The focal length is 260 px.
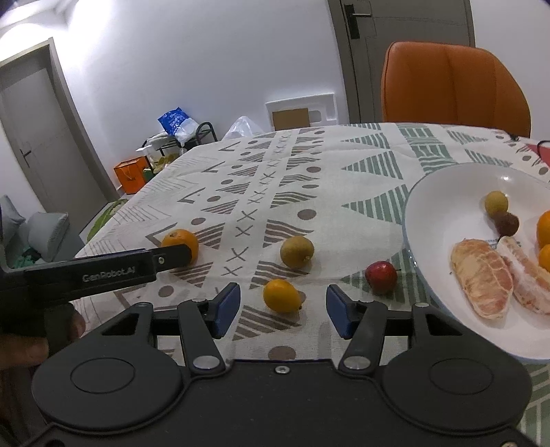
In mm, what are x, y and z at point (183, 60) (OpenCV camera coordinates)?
(-715, -1196, 1460)

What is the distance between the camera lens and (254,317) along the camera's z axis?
18.3 cm

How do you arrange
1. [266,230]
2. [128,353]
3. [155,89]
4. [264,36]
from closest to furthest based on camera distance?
[128,353]
[266,230]
[264,36]
[155,89]

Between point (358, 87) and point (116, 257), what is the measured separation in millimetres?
1617

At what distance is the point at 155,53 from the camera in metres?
1.434

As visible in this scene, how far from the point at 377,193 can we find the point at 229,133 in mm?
1502

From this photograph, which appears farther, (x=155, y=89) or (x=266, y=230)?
(x=155, y=89)

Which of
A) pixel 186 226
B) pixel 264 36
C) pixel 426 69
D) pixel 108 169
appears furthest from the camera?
pixel 108 169

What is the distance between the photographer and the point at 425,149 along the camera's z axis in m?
0.305

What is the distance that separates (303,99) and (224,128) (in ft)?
2.107

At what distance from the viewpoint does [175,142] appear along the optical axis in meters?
1.803

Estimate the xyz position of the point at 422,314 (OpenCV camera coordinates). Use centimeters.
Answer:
(4.8, 3.0, 7.6)

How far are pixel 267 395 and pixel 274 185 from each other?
0.278 m

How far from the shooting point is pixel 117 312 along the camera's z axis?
0.691 feet

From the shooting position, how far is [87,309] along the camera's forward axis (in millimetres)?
218

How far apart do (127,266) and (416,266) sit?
0.565ft

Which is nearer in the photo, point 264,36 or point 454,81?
point 454,81

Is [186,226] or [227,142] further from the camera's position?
[227,142]

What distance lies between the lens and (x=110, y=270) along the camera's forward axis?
12.1cm

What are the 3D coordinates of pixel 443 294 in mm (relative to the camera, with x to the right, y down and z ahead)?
(95, 40, 127)

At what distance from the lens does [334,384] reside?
0.049 m

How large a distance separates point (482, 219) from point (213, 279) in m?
0.259

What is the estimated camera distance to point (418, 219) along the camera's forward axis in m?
0.177
